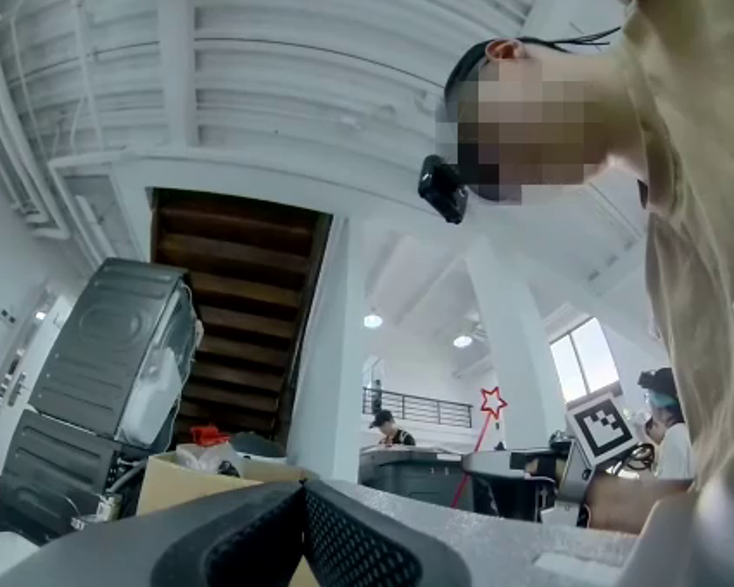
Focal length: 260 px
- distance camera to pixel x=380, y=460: 1.00 m
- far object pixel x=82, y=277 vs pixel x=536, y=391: pixel x=82, y=277
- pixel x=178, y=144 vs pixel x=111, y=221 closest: pixel x=178, y=144
